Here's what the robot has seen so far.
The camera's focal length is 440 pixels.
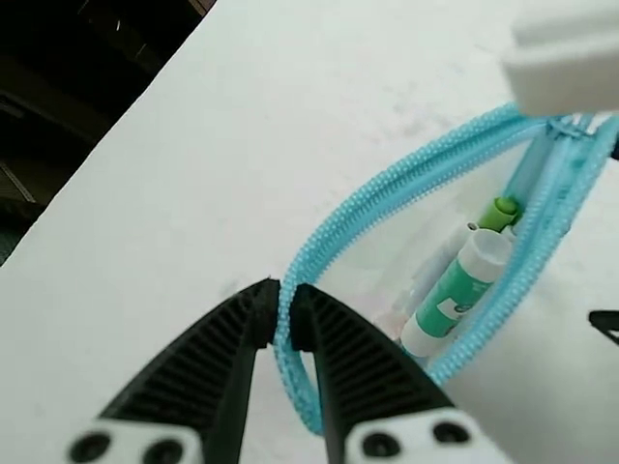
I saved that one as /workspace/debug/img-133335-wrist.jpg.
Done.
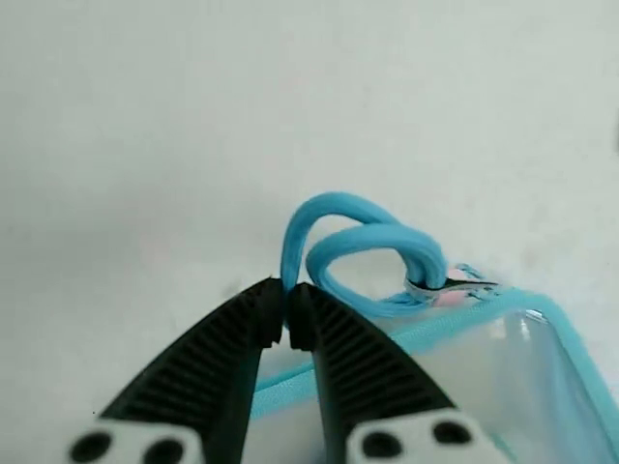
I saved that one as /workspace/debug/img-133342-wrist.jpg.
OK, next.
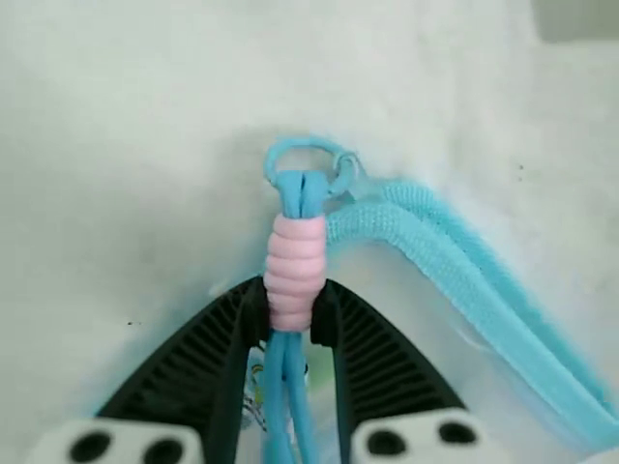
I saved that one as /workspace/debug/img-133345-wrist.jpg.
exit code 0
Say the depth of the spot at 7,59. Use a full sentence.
The spot at 7,59 is at a depth of 12.6 cm.

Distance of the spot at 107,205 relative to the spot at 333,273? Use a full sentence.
The segment joining the spot at 333,273 and the spot at 107,205 has a length of 8.1 cm.

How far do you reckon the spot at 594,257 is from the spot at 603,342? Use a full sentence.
Measured in 3D, the distance from the spot at 594,257 to the spot at 603,342 is 4.1 cm.

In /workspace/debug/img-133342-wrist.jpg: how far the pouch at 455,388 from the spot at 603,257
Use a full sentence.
The distance separating the pouch at 455,388 and the spot at 603,257 is roughly 10.9 cm.

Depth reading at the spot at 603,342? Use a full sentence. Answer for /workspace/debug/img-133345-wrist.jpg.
Seen from the camera, the spot at 603,342 lies at a depth of 17.2 cm.

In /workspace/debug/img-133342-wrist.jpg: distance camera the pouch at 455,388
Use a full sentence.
Looking through the camera, the pouch at 455,388 is about 23.1 cm away.

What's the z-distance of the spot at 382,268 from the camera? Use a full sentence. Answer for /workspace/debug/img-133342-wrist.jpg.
Seen from the camera, the spot at 382,268 lies at a depth of 23.7 cm.

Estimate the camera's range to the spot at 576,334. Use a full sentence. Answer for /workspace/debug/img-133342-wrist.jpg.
The picture puts the spot at 576,334 at a depth of 23.5 cm.

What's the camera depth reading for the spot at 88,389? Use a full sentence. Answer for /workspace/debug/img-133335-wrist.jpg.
The distance from the camera to the spot at 88,389 comes out to 42.8 cm.

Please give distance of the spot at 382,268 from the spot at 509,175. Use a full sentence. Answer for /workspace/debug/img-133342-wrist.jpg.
The distance of the spot at 382,268 from the spot at 509,175 is about 8.8 cm.

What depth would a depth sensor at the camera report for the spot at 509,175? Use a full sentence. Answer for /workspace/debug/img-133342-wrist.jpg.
The distance between the lens and the spot at 509,175 is 24.3 cm.

